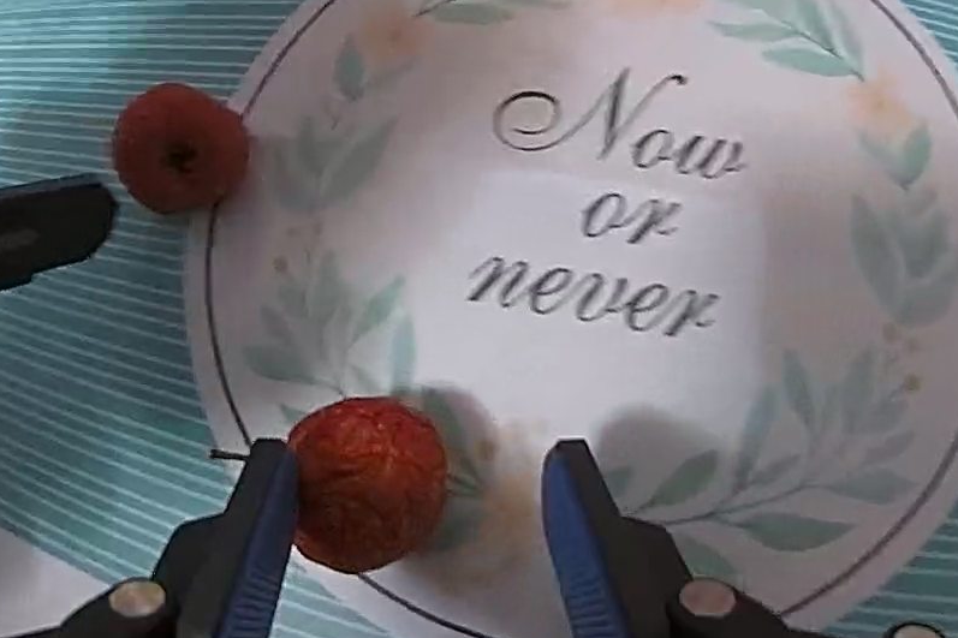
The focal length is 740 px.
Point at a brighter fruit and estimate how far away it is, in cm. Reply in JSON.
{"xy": [369, 483], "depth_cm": 11.7}
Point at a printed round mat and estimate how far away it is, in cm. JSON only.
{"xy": [658, 18], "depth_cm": 17.1}
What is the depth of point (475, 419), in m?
0.150
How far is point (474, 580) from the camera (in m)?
0.139
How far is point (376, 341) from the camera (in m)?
0.160
